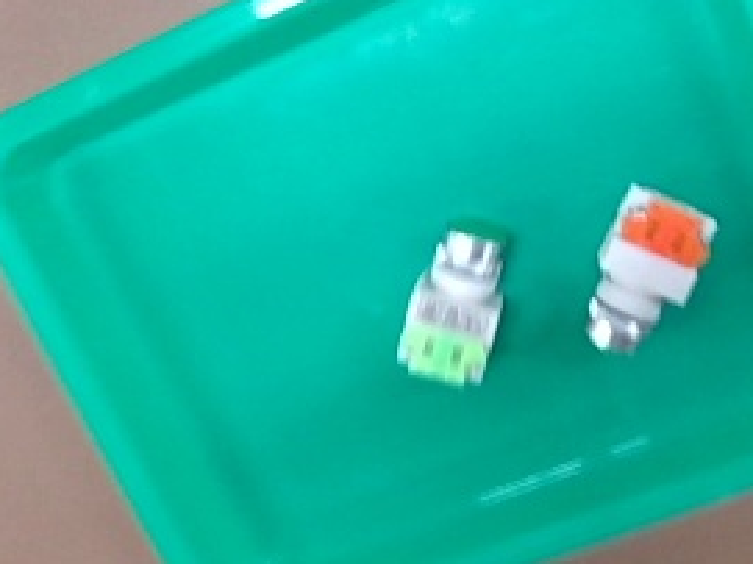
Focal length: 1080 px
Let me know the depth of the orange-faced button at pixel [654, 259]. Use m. It's about 0.419 m away.
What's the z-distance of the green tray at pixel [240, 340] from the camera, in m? Depth: 0.477 m.
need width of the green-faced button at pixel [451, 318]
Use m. The green-faced button at pixel [451, 318]: about 0.037 m.
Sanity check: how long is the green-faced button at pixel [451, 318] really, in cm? I'd put the green-faced button at pixel [451, 318] at 6.2 cm.
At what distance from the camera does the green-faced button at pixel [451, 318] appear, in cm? Close to 43.7 cm.
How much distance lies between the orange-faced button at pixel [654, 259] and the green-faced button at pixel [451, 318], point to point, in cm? The distance is about 8.4 cm.
